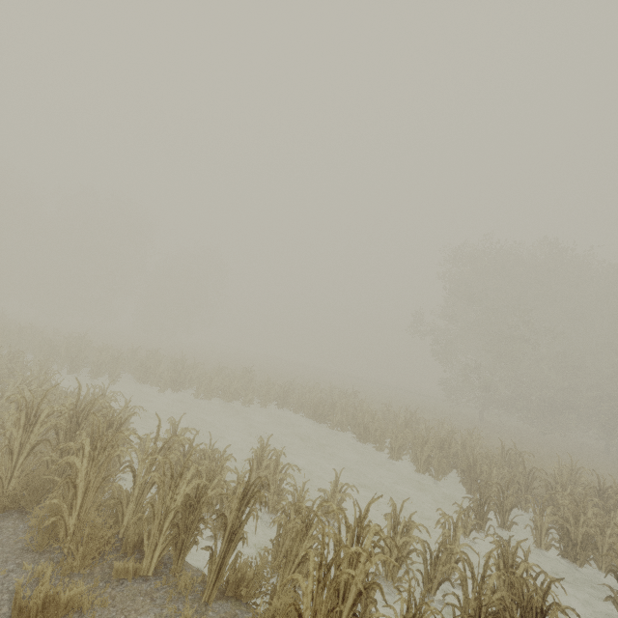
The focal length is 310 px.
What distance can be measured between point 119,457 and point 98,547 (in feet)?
5.96

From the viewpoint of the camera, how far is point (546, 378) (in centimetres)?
2625

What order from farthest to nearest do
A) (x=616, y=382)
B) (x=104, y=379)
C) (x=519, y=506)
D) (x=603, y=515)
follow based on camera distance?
(x=616, y=382)
(x=104, y=379)
(x=519, y=506)
(x=603, y=515)

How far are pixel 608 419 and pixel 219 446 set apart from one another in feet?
92.7

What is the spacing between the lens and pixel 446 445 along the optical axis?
13.2 metres

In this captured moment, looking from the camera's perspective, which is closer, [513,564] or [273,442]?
[513,564]

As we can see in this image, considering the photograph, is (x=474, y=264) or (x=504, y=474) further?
(x=474, y=264)

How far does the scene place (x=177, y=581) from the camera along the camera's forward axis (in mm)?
4527

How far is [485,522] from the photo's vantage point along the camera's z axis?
28.2ft

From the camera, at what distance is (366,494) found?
1073cm

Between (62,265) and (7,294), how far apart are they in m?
6.47

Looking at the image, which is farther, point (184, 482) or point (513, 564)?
point (513, 564)

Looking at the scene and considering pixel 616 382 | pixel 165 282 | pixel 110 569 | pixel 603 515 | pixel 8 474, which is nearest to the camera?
pixel 110 569

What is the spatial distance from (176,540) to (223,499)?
1.20 metres

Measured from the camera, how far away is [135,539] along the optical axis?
4.84 m

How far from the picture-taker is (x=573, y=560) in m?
7.96

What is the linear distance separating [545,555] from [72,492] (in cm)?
1162

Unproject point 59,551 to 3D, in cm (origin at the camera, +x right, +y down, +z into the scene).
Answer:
(-371, 361, 459)
